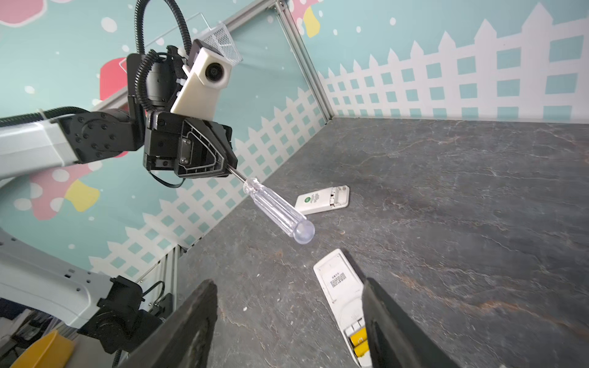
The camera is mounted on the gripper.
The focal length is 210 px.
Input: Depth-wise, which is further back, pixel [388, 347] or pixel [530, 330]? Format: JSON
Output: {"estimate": "pixel [530, 330]"}
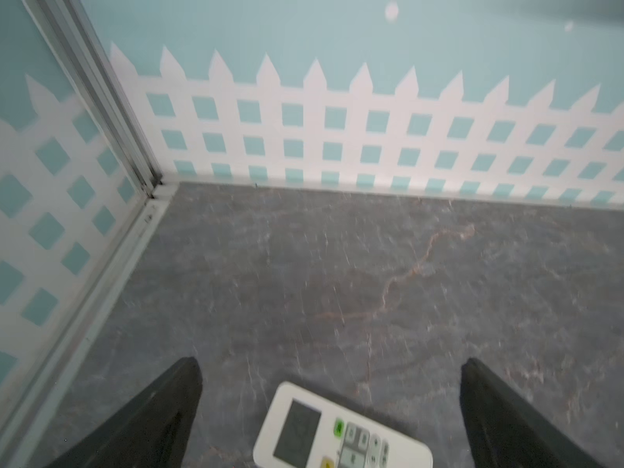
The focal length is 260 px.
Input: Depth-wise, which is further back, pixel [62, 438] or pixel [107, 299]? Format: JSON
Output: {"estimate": "pixel [107, 299]"}
